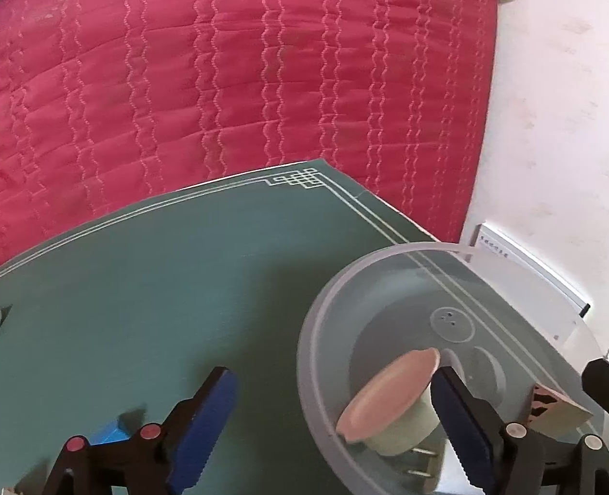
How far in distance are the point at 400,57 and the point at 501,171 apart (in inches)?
17.05

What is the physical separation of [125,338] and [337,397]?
0.17 m

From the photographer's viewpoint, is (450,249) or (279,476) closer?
(279,476)

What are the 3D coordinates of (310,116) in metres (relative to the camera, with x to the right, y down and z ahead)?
(0.005, -0.223, 0.469)

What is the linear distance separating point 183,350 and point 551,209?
806 mm

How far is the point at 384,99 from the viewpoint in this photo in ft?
1.64

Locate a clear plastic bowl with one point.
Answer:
(319, 384)

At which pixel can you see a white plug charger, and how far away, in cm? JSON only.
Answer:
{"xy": [435, 471], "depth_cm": 10.6}

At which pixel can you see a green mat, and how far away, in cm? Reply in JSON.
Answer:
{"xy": [141, 297], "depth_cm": 23.7}

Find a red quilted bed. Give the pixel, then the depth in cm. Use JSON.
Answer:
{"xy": [189, 71], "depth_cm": 35.1}

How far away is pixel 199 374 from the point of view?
177 millimetres

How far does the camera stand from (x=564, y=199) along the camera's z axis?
50.7cm

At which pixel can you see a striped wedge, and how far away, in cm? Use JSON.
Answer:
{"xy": [555, 408], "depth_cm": 10.6}

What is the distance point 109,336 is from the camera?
7.89 inches

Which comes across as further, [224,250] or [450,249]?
[224,250]

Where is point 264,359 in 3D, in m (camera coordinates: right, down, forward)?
(-0.027, 0.074, 0.187)

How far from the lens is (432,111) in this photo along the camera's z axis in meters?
0.55

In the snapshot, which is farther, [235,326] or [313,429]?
[235,326]

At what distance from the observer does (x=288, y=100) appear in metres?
0.44

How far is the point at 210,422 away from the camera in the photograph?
0.08 m

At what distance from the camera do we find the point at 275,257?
27.7 centimetres

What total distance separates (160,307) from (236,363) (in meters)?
0.09
